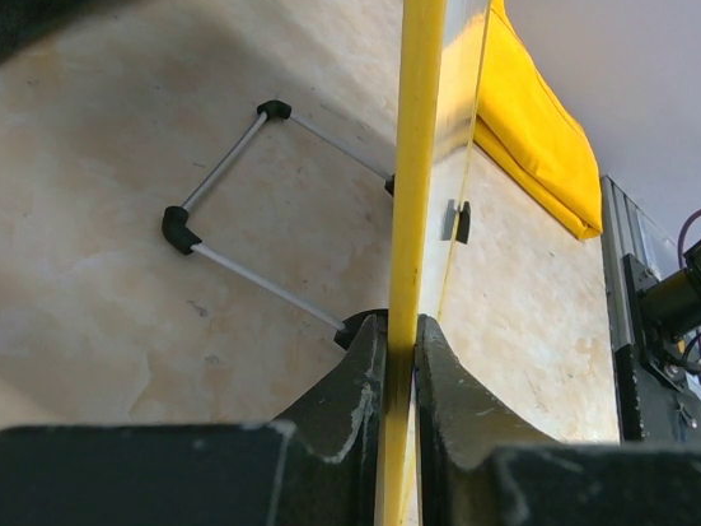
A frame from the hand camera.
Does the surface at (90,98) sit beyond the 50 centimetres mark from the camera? no
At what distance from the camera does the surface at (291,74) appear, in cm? 42.1 centimetres.
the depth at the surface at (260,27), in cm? The camera is 43.2 centimetres from the surface at (260,27).
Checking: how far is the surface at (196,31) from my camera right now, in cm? Maybe 37.6 centimetres.
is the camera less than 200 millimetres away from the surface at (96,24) no
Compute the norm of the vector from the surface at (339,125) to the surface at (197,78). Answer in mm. Straight line: 113 millimetres.
